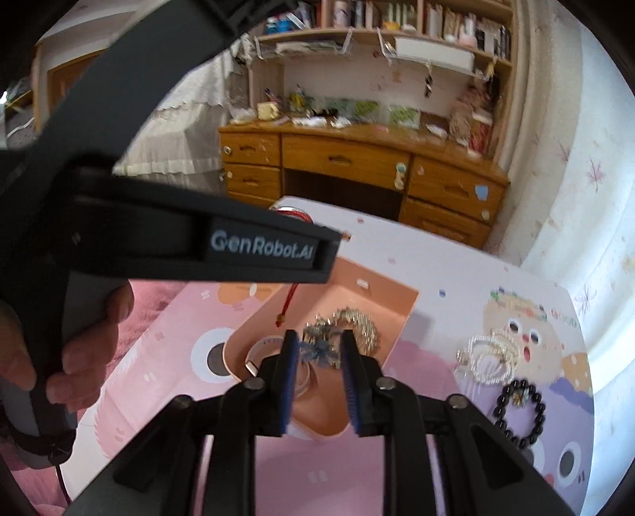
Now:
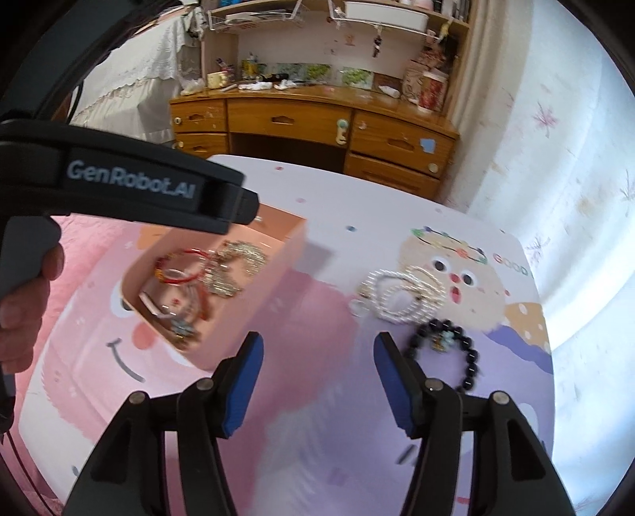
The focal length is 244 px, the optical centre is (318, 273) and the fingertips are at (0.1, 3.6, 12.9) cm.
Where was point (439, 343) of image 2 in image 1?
[519, 400]
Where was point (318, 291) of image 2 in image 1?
[425, 360]
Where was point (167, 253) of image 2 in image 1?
[274, 316]
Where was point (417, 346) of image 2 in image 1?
[504, 404]
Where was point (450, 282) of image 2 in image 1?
[522, 342]
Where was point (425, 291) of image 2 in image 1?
[507, 354]
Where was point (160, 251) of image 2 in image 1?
[267, 314]
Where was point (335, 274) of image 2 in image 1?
[437, 342]
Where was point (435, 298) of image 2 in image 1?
[514, 360]
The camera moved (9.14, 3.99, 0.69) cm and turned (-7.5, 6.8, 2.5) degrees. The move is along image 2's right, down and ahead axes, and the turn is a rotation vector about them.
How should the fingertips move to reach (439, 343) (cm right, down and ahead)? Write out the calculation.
In image 1: (519, 400)
Lens distortion: too large to triangulate
Depth ~ 21.7 cm
Right of the camera ~ 12.2 cm
Down from the camera ~ 7.1 cm
Offset = (right, down, depth) - fingertips = (12.2, 7.1, 21.7) - (0.1, 3.6, 12.9) = (12.1, 3.5, 8.8) cm
Between the fingers? no
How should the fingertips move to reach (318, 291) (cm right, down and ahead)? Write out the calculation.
In image 1: (425, 360)
Lens distortion: too large to triangulate
Depth ~ 25.2 cm
Right of the camera = (x - centre x) * depth / focal length = (318 - 318) * 25.2 / 244 = 0.0 cm
Down from the camera = (y - centre y) * depth / focal length = (291 - 273) * 25.2 / 244 = 1.9 cm
Offset = (right, down, depth) - fingertips = (0.0, 1.9, 25.2) - (0.1, 3.6, 12.9) = (-0.1, -1.7, 12.3) cm
Between the fingers? no
